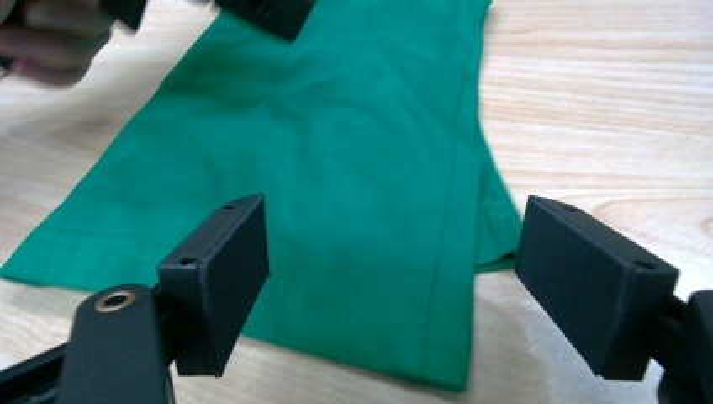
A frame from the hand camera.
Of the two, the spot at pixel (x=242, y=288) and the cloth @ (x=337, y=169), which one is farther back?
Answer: cloth @ (x=337, y=169)
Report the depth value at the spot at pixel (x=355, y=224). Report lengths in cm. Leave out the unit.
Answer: 13.4
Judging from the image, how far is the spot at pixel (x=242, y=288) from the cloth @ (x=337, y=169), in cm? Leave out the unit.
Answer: 7.9
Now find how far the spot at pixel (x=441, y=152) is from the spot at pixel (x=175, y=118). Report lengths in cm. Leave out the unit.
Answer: 13.3
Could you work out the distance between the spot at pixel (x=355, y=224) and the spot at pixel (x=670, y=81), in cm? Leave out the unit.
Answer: 15.6
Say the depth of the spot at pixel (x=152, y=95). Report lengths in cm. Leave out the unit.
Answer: 22.8
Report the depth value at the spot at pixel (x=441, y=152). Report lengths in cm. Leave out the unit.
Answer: 14.9
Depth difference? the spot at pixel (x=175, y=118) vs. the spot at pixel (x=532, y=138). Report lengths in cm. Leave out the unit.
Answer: 3.3
